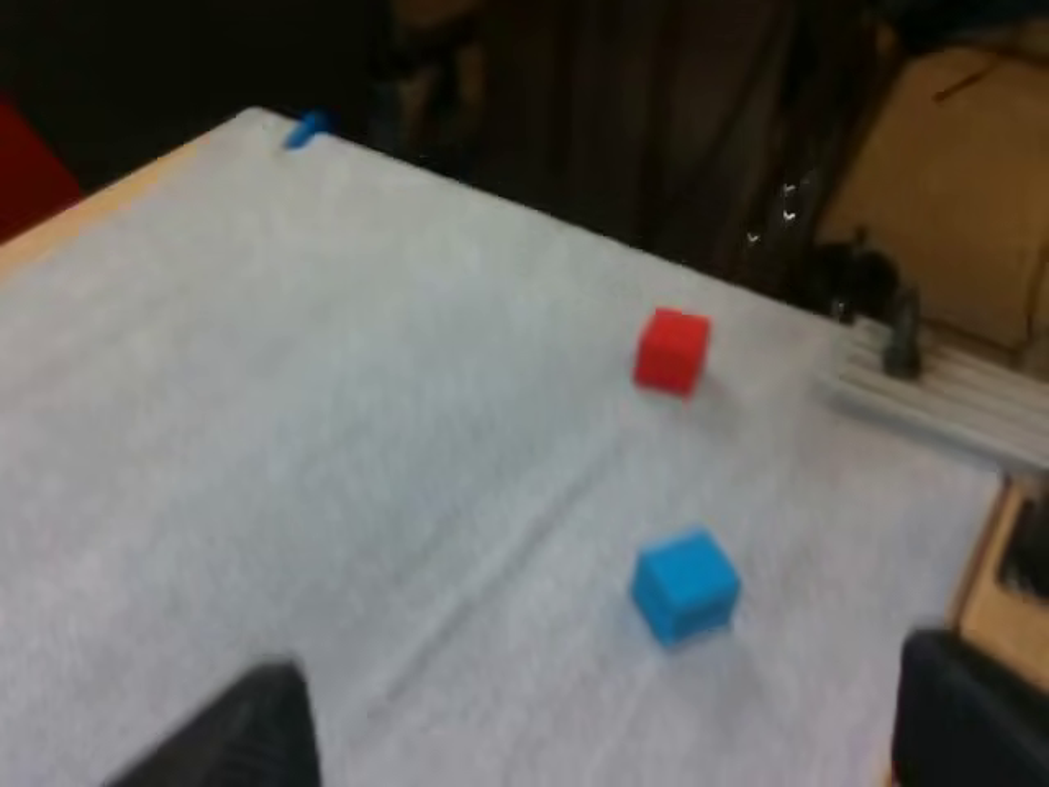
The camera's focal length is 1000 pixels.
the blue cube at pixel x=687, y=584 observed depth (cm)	51
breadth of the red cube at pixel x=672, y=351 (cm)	4
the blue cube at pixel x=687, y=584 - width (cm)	6
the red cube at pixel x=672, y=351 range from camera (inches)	25
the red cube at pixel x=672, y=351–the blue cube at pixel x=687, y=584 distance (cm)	19
